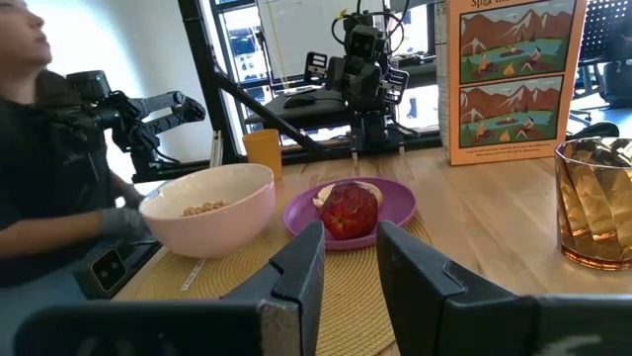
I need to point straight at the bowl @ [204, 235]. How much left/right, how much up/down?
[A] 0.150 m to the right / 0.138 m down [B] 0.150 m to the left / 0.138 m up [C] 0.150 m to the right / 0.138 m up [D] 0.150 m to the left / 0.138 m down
D
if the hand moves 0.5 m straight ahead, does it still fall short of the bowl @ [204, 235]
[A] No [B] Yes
A
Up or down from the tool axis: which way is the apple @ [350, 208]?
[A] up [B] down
B
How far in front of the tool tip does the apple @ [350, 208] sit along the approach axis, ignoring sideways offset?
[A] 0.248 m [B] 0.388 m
A
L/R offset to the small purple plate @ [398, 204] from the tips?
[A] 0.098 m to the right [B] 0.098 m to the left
A
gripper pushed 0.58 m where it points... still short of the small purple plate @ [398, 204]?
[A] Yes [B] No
B
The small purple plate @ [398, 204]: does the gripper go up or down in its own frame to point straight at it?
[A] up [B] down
B
